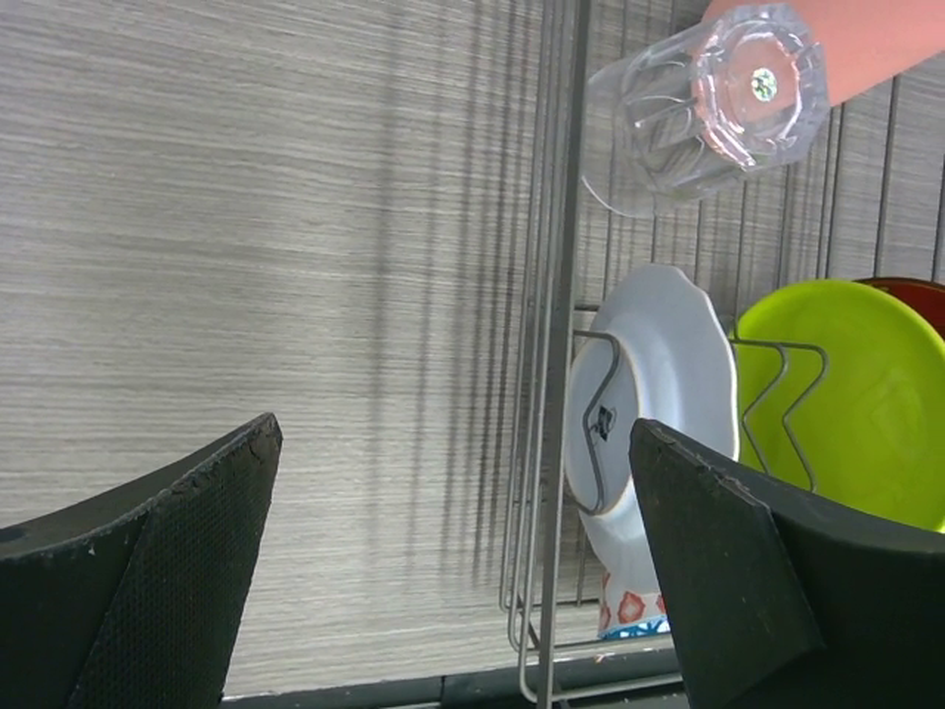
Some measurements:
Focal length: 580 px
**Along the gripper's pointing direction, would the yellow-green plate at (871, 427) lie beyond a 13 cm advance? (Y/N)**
N

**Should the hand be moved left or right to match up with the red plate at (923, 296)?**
right

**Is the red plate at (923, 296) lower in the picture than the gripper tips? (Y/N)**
N

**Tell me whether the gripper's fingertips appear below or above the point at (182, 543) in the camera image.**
above

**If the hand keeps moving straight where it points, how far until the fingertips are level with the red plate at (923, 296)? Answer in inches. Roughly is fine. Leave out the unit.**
5

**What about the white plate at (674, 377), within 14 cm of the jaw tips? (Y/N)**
Y

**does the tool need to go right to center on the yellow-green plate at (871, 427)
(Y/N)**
Y

